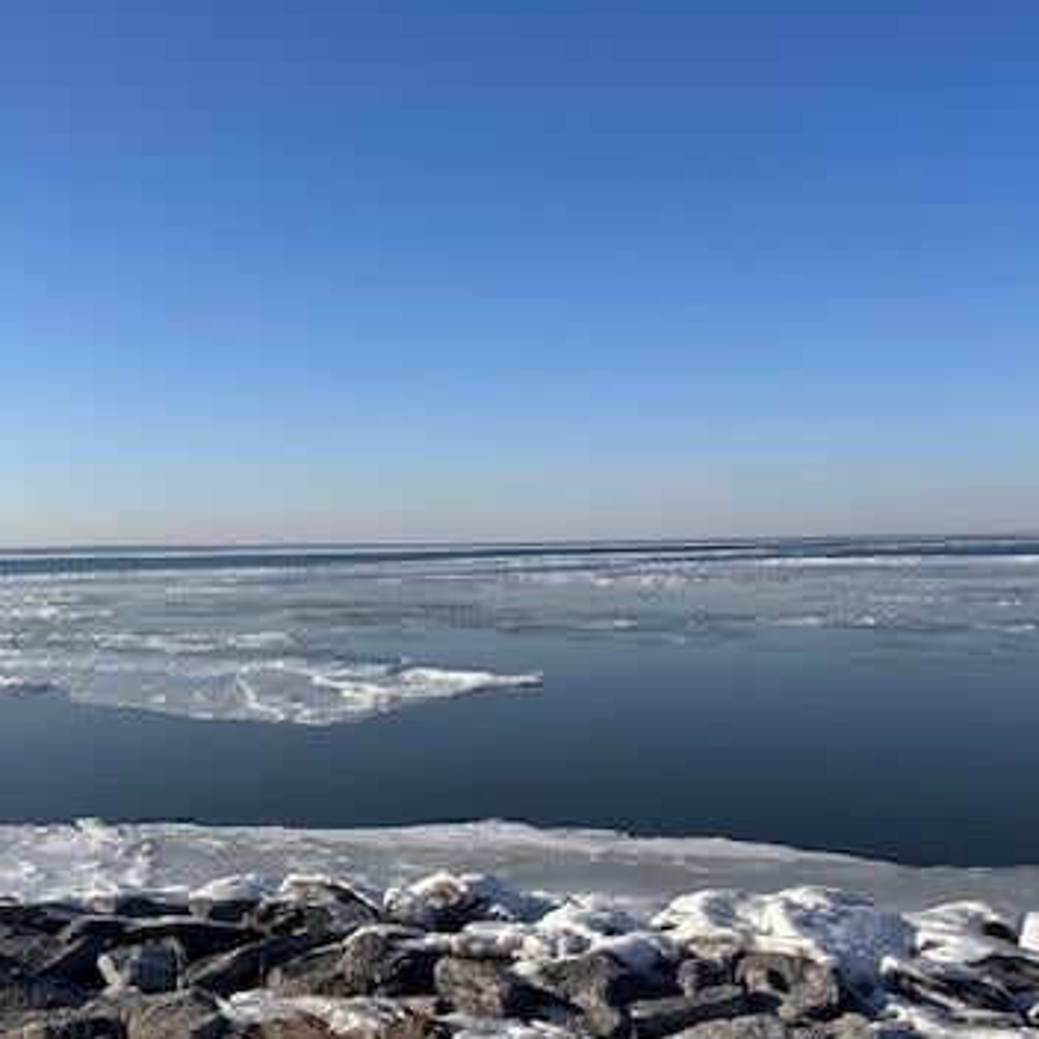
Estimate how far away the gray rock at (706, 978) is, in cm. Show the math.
Endpoints: (675, 975), (729, 975)
Physical size: about 35.0 cm
Size in the image = 729 - 675 = 54 px
Focal length: about 1110 px
Distance = focal length * physical size / size in the image = 1110 * 35.0 / 54 = 719.4 cm
